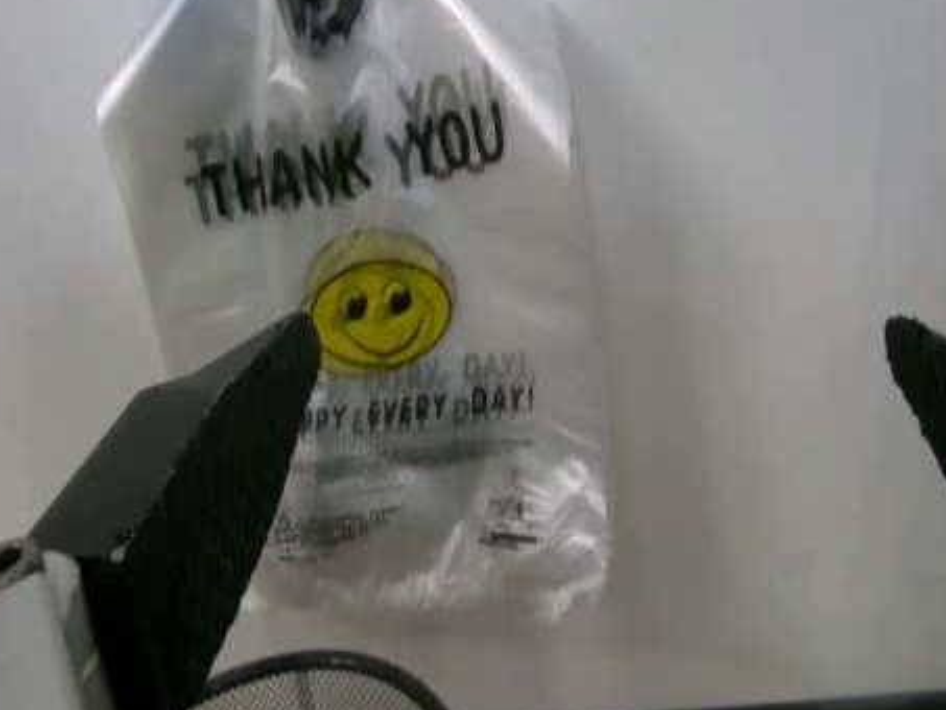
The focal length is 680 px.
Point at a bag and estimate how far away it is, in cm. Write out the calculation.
Pixel: (337, 130)
Edges: (139, 257), (580, 197)
Span in the image = √((580 − 139)² + (257 − 197)²) = 445 px
Real span ≈ 32.1 cm
Distance from the camera = focal length × real span / span in the image = 680 × 32.1 / 445 = 49.1 cm
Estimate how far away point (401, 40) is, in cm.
44.4
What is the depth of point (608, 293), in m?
0.517
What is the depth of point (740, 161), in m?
0.491
